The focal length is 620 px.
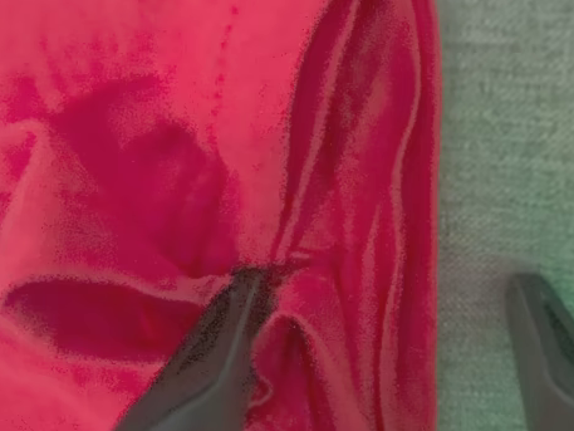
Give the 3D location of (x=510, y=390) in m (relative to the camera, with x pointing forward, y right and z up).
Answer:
(0.093, 0.034, -0.027)

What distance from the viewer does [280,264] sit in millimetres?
101

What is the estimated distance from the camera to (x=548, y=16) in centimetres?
8.0

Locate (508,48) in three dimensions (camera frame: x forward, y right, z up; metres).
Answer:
(0.083, 0.031, 0.023)

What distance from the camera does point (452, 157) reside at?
0.089 metres

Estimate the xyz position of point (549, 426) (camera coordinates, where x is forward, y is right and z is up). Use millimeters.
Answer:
(73, 32, -26)

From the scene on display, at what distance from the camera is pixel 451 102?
88 millimetres

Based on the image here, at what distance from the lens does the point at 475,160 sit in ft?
0.287

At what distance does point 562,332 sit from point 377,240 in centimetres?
3.0

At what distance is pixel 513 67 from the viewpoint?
0.083 metres

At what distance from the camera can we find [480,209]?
0.088m

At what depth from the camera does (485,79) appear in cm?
8.5

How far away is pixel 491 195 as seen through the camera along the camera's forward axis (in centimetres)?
8.7
